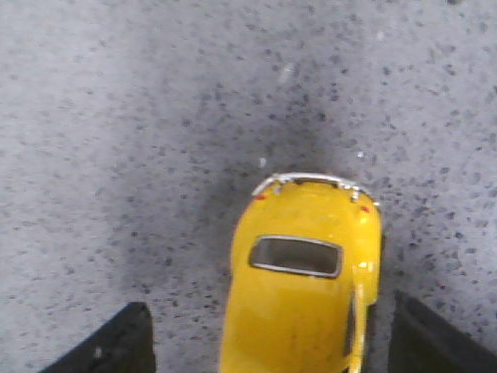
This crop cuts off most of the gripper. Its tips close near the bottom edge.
### how do i move the hand so it points straight at the car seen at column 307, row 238, left/right and up/down
Report lengths in centimetres. Answer in JSON. Positive means left and down.
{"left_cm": -1.2, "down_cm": -1.9}

### In the approach direction, what's the distance between the fingertips and the car in centimetres? Answer in JSON.
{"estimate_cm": 2.8}

